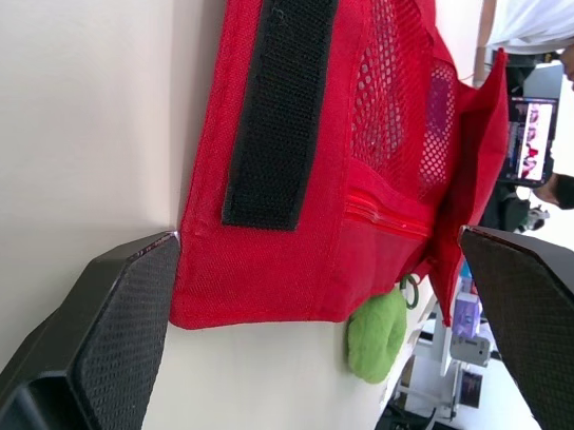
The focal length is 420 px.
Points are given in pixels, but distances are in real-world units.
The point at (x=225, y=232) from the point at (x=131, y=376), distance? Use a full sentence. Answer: Taking depth into account, the point at (x=225, y=232) and the point at (x=131, y=376) are 4.3 cm apart.
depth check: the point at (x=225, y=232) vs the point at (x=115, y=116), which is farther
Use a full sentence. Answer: From the camera's viewpoint, the farther of the point at (x=225, y=232) and the point at (x=115, y=116) is the point at (x=225, y=232).
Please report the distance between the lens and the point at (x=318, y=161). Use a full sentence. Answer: The image puts the point at (x=318, y=161) at a depth of 11.9 cm.
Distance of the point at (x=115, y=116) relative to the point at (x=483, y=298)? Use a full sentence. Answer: The point at (x=483, y=298) and the point at (x=115, y=116) sit about 9.0 cm from each other.
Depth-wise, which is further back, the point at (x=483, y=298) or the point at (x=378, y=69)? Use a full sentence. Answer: Of the point at (x=483, y=298) and the point at (x=378, y=69), the one with the larger depth is the point at (x=378, y=69).
